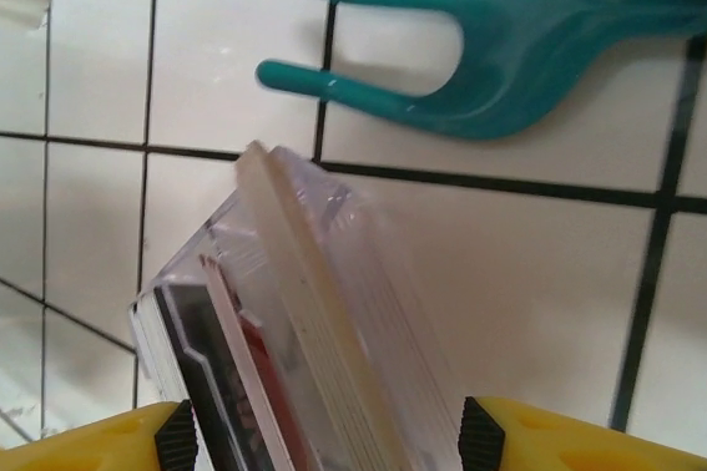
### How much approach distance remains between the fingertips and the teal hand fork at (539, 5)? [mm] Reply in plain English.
Approx. 62mm.

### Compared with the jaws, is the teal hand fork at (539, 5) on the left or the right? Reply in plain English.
The answer is right.

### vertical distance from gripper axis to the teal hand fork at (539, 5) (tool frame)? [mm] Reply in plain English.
Around 71mm up, I think.

